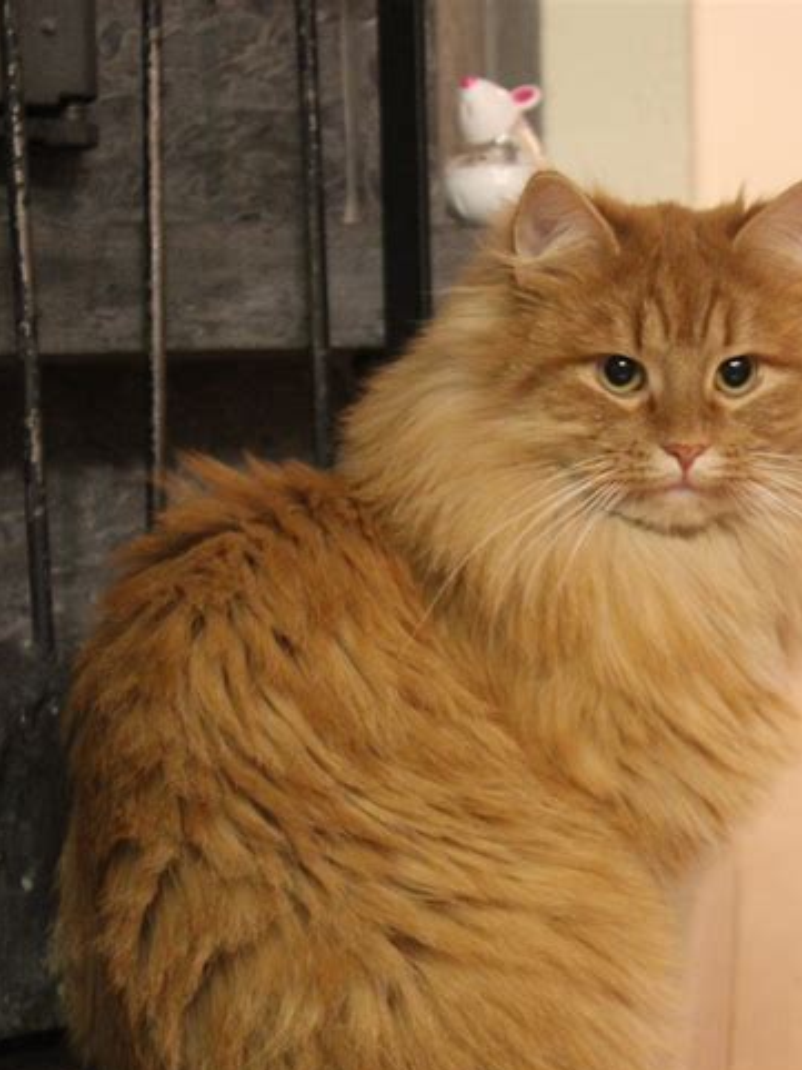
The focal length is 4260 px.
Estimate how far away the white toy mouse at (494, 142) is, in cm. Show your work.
Edges: (496, 83), (472, 225)
Actual span ≈ 6.0 cm
Span in pixels = √((496 - 472)² + (225 - 83)²) = 144 px
Distance from the camera = focal length × actual span / span in pixels = 4260 × 6.0 / 144 = 177.5 cm
